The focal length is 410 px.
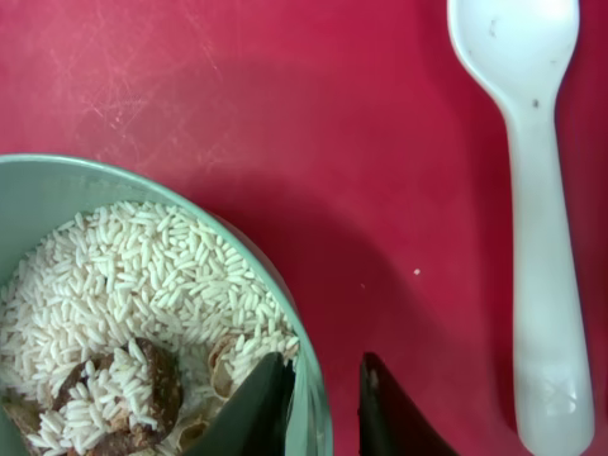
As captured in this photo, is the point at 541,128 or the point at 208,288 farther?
the point at 208,288

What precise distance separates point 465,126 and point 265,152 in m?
0.06

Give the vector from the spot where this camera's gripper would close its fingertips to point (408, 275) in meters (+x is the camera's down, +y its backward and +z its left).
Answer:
(-0.019, -0.031, -0.028)

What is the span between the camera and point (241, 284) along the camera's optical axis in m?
0.13

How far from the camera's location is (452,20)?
10.7cm

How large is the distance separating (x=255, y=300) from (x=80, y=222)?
5.8 cm

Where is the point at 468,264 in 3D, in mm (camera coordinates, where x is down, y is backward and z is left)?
(11, -123, -50)

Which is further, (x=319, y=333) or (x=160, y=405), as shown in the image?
(x=319, y=333)

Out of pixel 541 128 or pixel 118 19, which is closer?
pixel 541 128

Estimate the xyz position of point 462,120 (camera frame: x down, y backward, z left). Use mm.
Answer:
(-32, -119, -47)

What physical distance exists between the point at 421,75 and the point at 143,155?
8.9cm

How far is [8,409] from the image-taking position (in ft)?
0.43

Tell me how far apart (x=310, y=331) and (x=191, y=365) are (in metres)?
0.04

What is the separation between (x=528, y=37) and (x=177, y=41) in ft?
0.33

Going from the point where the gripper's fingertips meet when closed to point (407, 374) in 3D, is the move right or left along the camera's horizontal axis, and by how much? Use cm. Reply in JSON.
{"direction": "right", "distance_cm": 2.9}

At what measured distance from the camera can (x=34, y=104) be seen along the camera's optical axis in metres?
0.14

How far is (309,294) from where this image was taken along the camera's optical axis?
130 millimetres

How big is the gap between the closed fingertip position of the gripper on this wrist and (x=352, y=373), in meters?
0.04

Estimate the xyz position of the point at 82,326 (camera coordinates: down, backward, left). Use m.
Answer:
(0.030, -0.128, 0.067)

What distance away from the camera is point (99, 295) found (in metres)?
0.13

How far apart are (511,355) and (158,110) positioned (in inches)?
5.27

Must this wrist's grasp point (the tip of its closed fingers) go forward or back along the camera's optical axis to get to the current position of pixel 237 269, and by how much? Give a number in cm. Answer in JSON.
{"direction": "forward", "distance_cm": 3.1}

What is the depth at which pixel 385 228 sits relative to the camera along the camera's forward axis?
0.12 meters

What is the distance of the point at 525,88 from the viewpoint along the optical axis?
10.6cm

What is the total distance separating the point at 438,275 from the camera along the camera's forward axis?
12.4 cm
